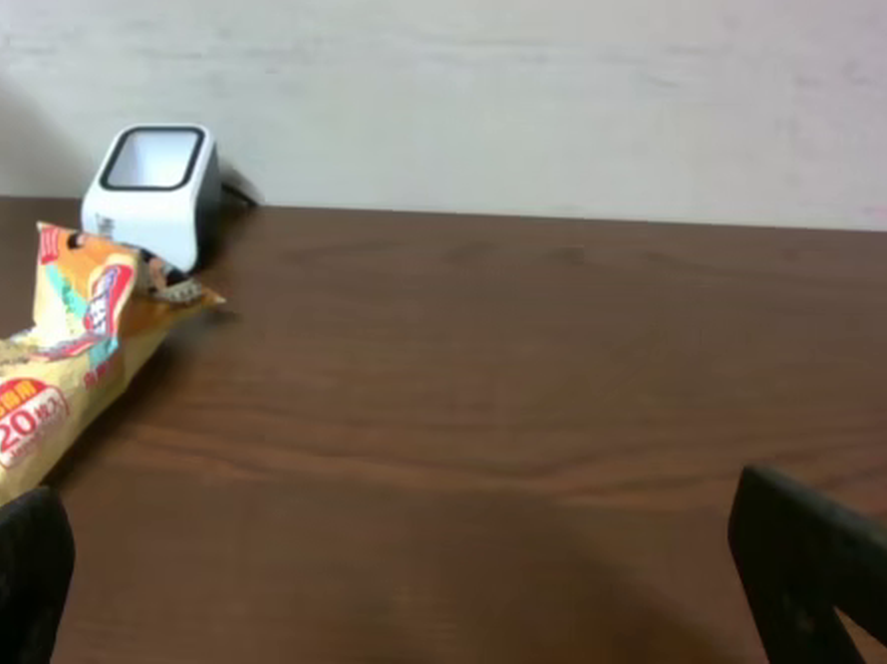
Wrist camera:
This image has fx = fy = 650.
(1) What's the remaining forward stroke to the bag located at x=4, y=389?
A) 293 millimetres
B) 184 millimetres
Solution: B
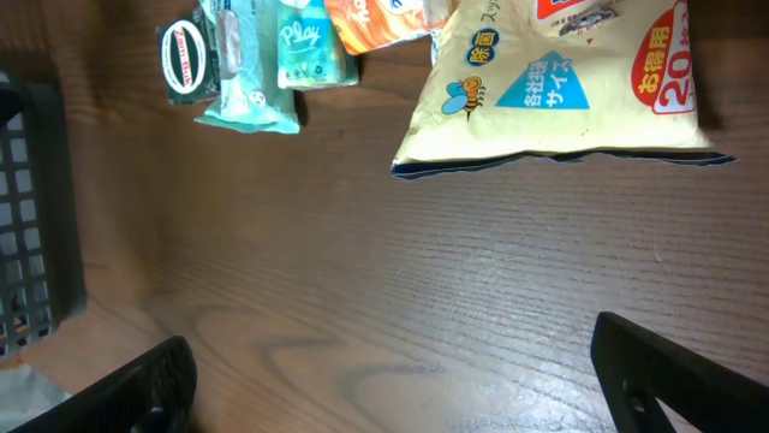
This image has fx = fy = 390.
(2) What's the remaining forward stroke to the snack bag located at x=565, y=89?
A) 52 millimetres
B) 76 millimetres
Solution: B
